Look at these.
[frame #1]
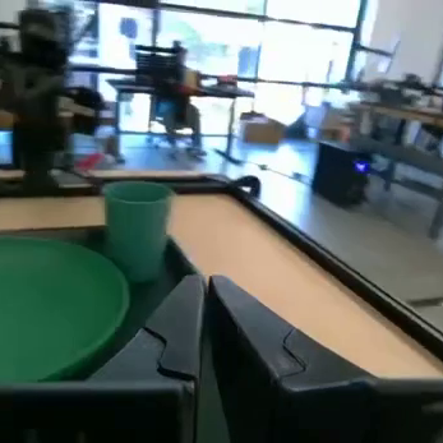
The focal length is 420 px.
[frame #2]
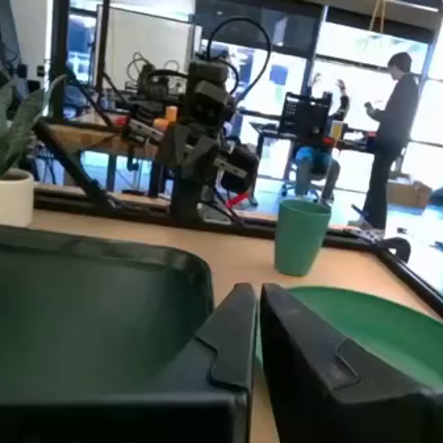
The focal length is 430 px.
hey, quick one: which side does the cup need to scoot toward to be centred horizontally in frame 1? right
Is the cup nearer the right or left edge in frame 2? right
